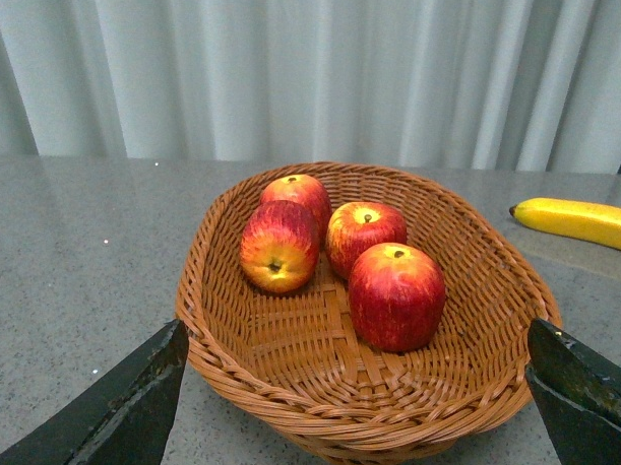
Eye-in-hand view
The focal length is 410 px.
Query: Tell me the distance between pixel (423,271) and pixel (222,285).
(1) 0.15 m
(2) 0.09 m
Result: (1) 0.15 m
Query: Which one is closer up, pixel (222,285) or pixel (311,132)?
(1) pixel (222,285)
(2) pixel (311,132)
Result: (1) pixel (222,285)
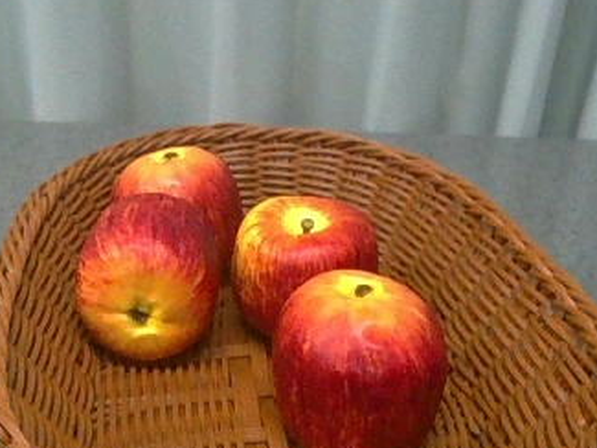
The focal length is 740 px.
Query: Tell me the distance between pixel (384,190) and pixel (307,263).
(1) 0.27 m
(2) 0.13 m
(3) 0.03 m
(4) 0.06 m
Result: (2) 0.13 m
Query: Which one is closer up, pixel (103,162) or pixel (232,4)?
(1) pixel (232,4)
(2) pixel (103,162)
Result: (2) pixel (103,162)
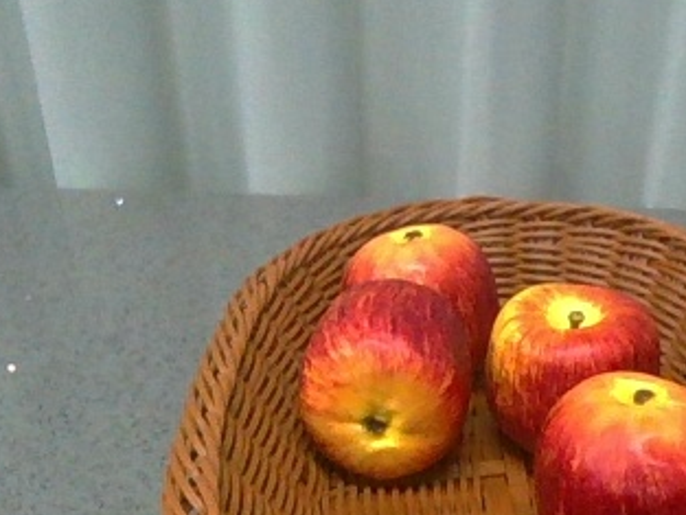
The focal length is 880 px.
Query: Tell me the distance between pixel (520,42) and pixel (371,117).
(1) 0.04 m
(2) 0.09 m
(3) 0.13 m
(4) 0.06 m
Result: (3) 0.13 m
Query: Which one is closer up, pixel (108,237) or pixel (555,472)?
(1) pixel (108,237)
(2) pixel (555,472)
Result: (2) pixel (555,472)
